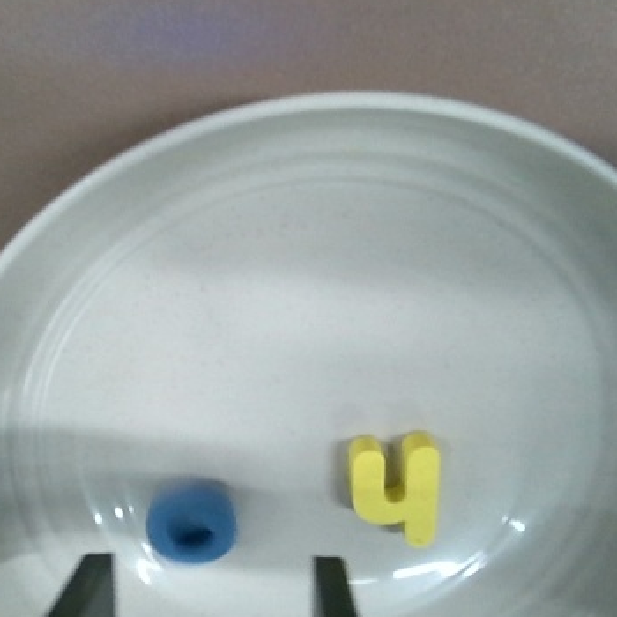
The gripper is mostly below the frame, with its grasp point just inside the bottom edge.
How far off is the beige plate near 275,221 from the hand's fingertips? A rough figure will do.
about 9cm
